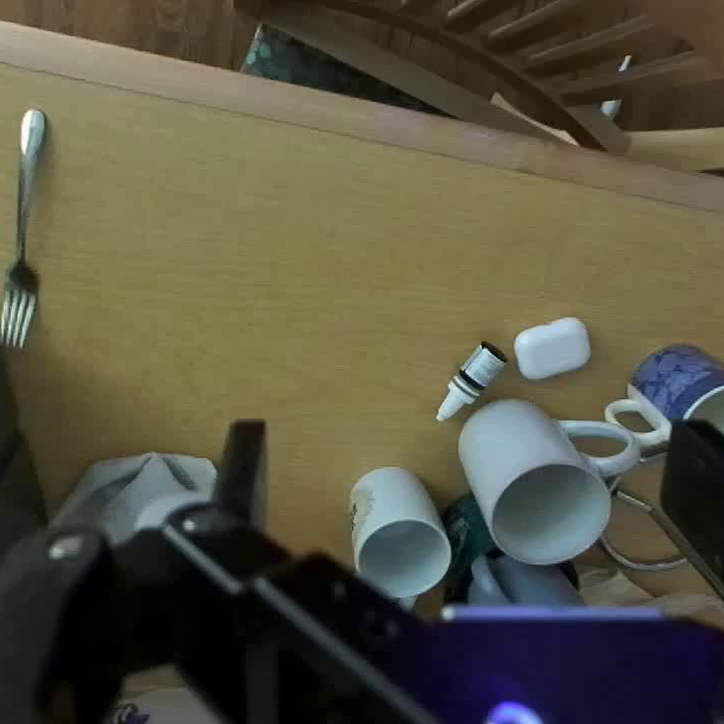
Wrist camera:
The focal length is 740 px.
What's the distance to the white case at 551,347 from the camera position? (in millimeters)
575 millimeters
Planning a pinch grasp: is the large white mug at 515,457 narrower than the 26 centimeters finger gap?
Yes
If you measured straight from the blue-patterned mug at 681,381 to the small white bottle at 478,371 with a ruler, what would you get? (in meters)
0.151 meters
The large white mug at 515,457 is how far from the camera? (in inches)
20.7 inches
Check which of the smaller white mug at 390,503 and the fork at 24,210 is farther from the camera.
The smaller white mug
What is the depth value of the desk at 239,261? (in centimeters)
54.6 centimeters
